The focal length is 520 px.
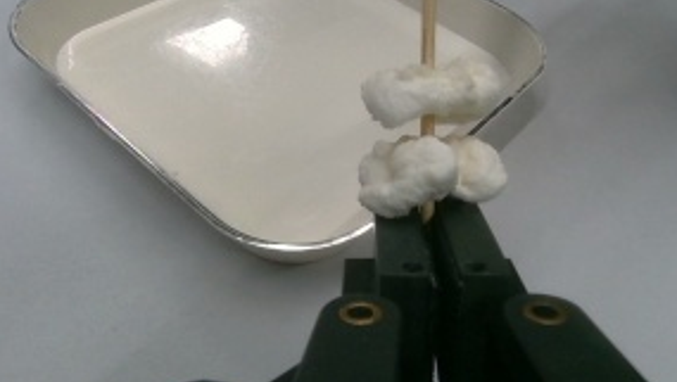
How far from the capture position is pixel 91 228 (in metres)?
0.151

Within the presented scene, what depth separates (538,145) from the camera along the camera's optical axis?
7.41 inches

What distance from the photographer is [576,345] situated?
61 mm

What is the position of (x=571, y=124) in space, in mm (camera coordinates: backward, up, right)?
(-197, 26, 91)

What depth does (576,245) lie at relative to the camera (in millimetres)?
160

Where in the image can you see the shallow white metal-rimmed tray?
(100, 1)

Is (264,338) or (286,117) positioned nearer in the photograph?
(264,338)

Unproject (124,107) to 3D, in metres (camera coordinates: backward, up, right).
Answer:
(-0.180, 0.028, -0.072)

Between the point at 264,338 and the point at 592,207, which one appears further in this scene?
the point at 592,207

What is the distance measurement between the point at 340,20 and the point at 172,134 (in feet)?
0.302

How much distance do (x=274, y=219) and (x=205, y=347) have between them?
0.042 m

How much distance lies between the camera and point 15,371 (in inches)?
4.90

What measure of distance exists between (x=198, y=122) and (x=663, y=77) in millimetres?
200

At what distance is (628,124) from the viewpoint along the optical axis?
20.0 cm

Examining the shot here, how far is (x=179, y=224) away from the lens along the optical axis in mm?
154

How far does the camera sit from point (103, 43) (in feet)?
0.656

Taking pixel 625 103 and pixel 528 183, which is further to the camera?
pixel 625 103
